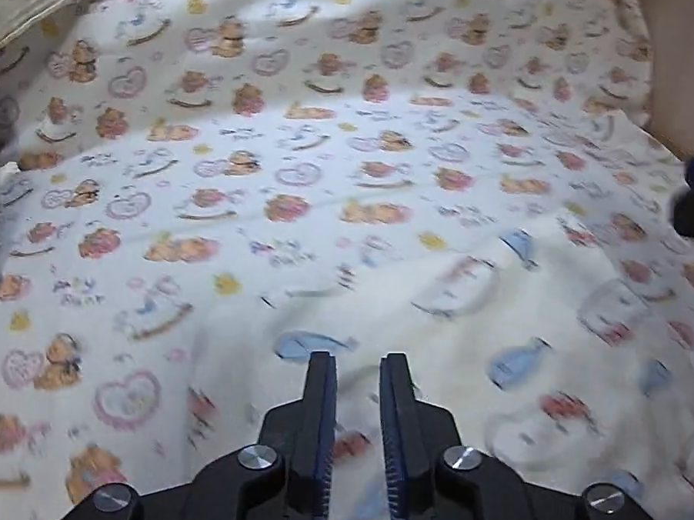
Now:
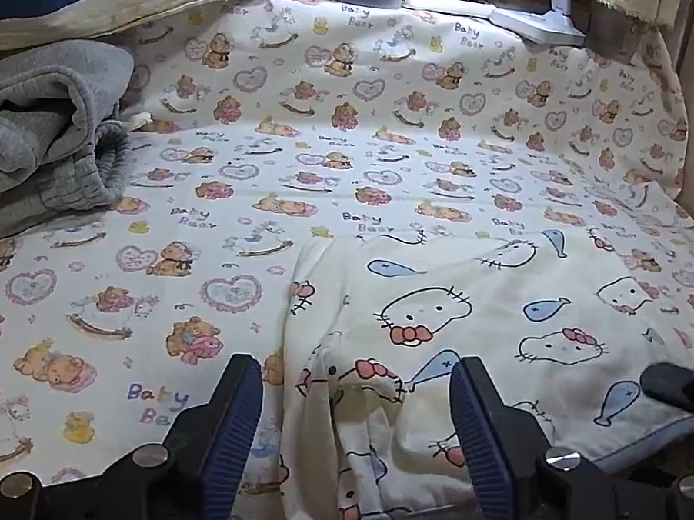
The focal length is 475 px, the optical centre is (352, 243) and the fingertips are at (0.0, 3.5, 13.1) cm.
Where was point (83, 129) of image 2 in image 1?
out of view
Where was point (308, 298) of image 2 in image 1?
[216, 393]
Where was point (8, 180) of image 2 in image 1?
out of view
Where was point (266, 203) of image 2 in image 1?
[159, 249]
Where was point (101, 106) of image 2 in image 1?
out of view
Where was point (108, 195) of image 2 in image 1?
out of view
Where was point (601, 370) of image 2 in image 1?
[594, 465]
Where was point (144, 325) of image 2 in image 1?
[40, 465]
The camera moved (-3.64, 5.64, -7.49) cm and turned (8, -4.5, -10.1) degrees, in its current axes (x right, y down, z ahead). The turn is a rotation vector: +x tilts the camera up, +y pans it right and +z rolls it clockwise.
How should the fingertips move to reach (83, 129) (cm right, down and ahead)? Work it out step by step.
Same point in image 1: out of view, so can't triangulate
Depth ~ 26.7 cm
Right of the camera ~ -17.5 cm
Down from the camera ~ -7.4 cm
From the fingertips = (right, down, depth) - fingertips = (-17.5, -7.4, 26.7) - (0.0, 3.5, 13.1) = (-17.5, -10.9, 13.6) cm
If I closed now, would that point be between the fingertips? no
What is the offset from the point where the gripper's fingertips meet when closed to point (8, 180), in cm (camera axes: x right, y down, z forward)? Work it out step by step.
Same point in image 1: out of view, so can't triangulate
Depth ~ 24.9 cm
Right of the camera ~ -22.5 cm
Down from the camera ~ -4.1 cm
From the fingertips = (right, down, depth) - fingertips = (-22.5, -4.1, 24.9) - (0.0, 3.5, 13.1) = (-22.5, -7.6, 11.8) cm
If I closed now, would that point be between the fingertips? no
